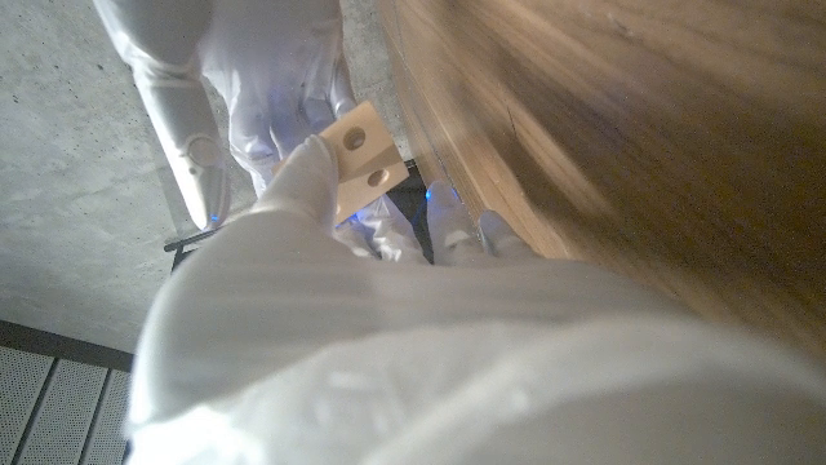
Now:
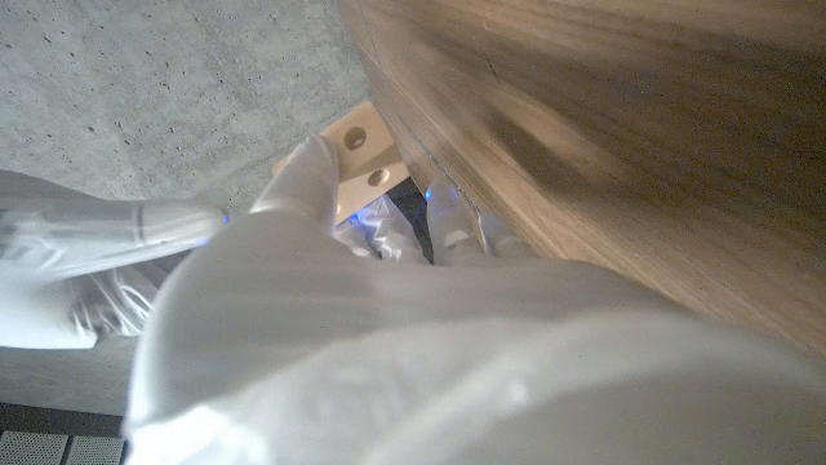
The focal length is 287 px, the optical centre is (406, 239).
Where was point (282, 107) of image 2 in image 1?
hidden
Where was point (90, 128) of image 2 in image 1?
[99, 66]
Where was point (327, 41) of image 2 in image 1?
[353, 16]
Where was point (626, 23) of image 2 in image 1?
[640, 154]
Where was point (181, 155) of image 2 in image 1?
hidden
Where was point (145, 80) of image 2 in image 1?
hidden
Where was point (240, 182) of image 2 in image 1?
hidden
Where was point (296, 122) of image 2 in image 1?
hidden
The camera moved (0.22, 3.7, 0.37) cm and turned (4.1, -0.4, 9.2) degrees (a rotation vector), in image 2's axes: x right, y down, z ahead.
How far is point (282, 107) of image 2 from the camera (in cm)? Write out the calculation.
In image 1: hidden, so can't triangulate
Estimated depth ≈ 72.8 cm
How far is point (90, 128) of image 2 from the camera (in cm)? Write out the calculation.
In image 1: (99, 66)
Lens distortion: small, but non-square pixels can throw off triangulation
Estimated depth ≈ 60.9 cm
